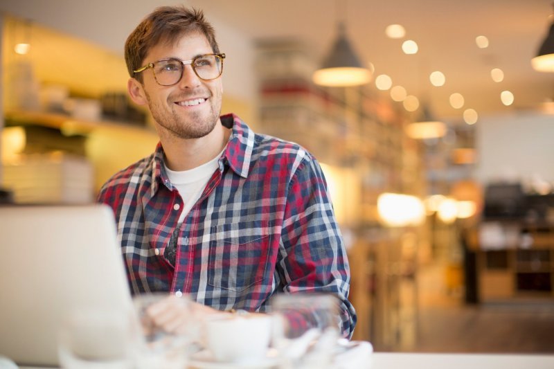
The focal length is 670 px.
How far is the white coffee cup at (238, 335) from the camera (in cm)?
91.4
